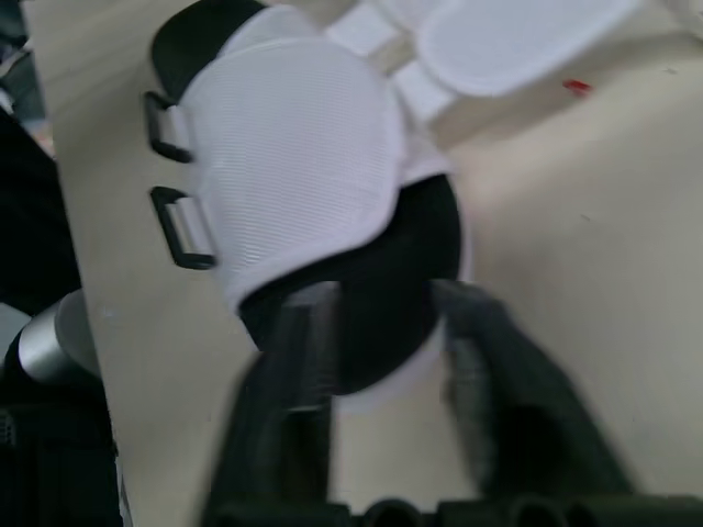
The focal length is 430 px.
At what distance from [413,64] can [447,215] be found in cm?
5.5

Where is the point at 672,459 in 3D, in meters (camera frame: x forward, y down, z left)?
(0.123, 0.056, -0.093)

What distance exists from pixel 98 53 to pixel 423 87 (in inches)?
10.36

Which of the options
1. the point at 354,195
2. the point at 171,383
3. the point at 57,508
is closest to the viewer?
the point at 354,195

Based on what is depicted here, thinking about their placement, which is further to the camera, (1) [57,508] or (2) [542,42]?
(1) [57,508]

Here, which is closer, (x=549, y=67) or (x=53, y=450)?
(x=549, y=67)

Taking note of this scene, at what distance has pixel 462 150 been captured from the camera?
187 millimetres

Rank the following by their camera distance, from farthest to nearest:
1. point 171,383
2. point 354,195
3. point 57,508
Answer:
point 57,508, point 171,383, point 354,195

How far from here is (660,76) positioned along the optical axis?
0.592ft

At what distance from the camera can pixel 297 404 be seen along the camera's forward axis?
0.205 feet

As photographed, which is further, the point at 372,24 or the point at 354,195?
the point at 372,24

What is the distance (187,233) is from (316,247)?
45 millimetres

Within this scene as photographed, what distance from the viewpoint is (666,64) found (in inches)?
7.20

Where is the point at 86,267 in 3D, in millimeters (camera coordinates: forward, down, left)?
(209, 1, 129)

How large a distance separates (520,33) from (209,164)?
0.113 metres

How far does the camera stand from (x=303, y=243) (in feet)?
0.406

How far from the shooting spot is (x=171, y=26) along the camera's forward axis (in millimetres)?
226

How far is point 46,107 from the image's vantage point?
28.1 cm

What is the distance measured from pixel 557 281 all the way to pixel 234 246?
0.110 m

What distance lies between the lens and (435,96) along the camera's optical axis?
0.148 meters

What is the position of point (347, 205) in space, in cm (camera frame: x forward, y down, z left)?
(12.4, -1.7, 0.1)

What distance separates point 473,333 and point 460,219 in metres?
0.081

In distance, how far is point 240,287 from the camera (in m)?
0.130
